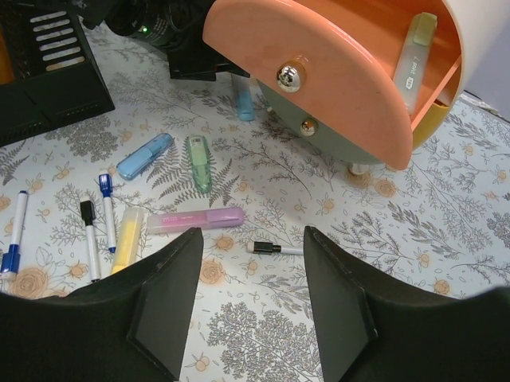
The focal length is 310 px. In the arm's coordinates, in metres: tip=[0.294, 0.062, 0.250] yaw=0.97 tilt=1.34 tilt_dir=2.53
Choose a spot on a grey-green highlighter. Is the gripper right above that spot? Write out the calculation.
Grey-green highlighter: pixel (418, 51)
Spot straight below the gripper: (239, 302)
Gap right in the image ≈ 0.147 m
Gap up in the image ≈ 0.185 m
Image right, in the arm's axes = (cos(yaw), sin(yaw)) = (cos(0.97), sin(0.97)) = (0.565, 0.825)
Image up, in the arm's axes = (-sin(yaw), cos(yaw)) = (-0.825, 0.565)
Move = gap right · image right + gap up · image up = 0.147 · (0.565, 0.825) + 0.185 · (-0.825, 0.565) = (-0.070, 0.226) m
Target = tip + move = (0.294, 0.062) + (-0.070, 0.226) = (0.224, 0.288) m
Distance to move = √((-0.070)² + 0.226²) = 0.237 m
Lined up (within 0.02 m)? 0.237 ≥ 0.02, so no
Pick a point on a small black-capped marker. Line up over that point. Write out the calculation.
Small black-capped marker: pixel (275, 248)
Spot straight below the gripper: (239, 302)
Gap right in the image ≈ 0.041 m
Gap up in the image ≈ 0.061 m
Image right, in the arm's axes = (cos(yaw), sin(yaw)) = (cos(0.97), sin(0.97)) = (0.565, 0.825)
Image up, in the arm's axes = (-sin(yaw), cos(yaw)) = (-0.825, 0.565)
Move = gap right · image right + gap up · image up = 0.041 · (0.565, 0.825) + 0.061 · (-0.825, 0.565) = (-0.027, 0.068) m
Target = tip + move = (0.294, 0.062) + (-0.027, 0.068) = (0.267, 0.130) m
Distance to move = √((-0.027)² + 0.068²) = 0.073 m
Lined up to begin with (within 0.02 m)? 0.073 ≥ 0.02, so no
